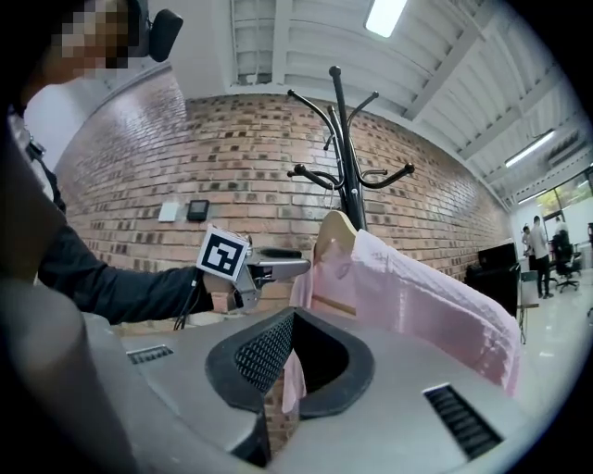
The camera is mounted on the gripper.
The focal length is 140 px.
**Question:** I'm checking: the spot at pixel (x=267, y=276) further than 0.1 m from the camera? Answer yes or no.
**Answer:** yes

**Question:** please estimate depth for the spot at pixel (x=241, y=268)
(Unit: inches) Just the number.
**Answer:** 8.9

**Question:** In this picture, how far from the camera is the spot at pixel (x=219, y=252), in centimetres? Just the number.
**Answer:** 20.3

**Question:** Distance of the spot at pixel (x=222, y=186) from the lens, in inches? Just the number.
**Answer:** 24.0

